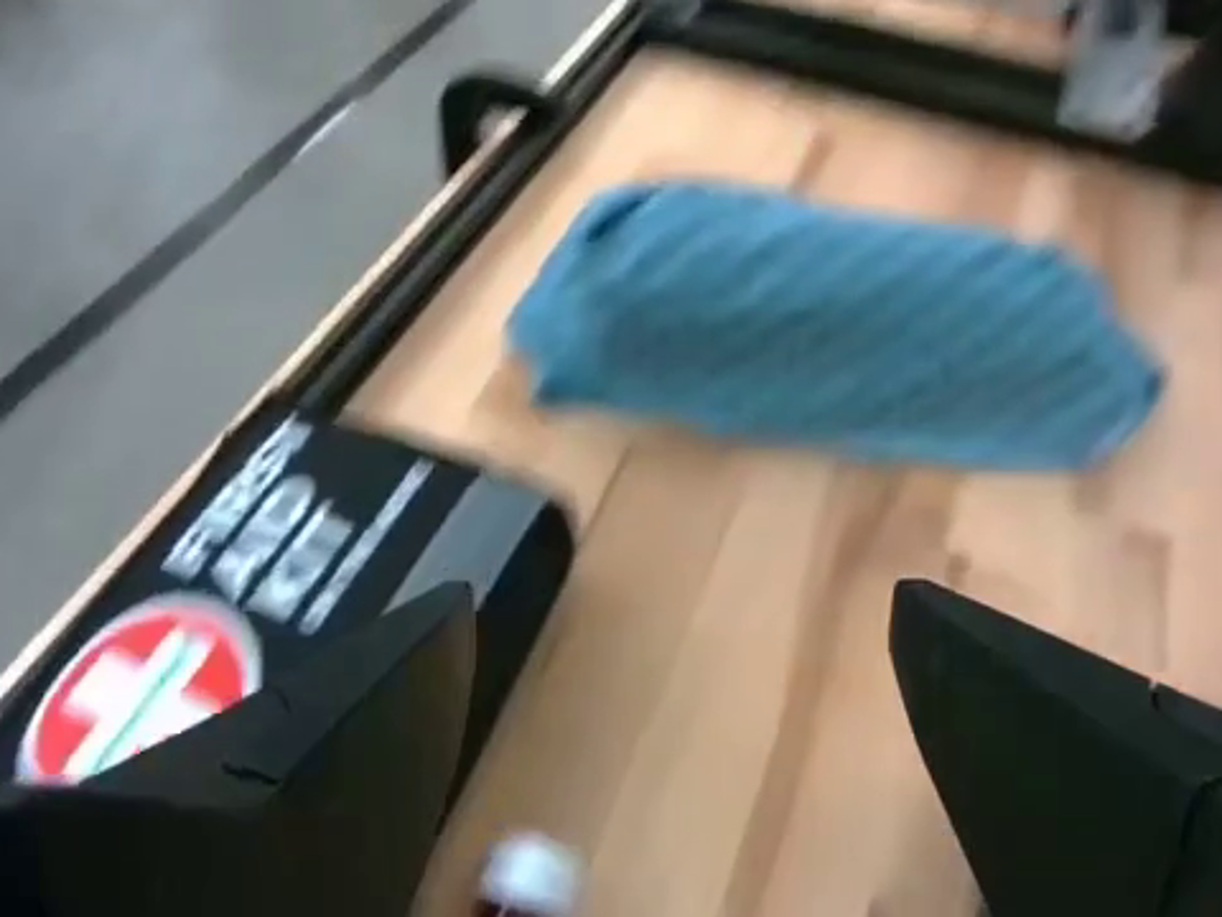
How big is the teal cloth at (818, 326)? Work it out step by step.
Actual span ≈ 29.7 cm
Edges: (537, 276), (1159, 387)
Span in the image = √((1159 − 537)² + (387 − 276)²) = 632 px
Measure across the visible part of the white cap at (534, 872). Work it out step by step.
Actual span ≈ 2.9 cm
Edges: (487, 863), (580, 882)
Span in the image = √((580 − 487)² + (882 − 863)²) = 95 px
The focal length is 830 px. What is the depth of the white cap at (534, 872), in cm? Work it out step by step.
Distance = focal length × actual span ÷ span in the image = 830 × 2.9 ÷ 95 = 25.3 cm
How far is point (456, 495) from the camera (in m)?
0.280
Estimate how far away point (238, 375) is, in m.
1.558
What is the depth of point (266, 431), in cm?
29.9
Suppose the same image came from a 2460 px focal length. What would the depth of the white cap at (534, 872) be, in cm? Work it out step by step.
Distance = focal length × actual span ÷ span in the image = 2460 × 2.9 ÷ 95 = 75.1 cm
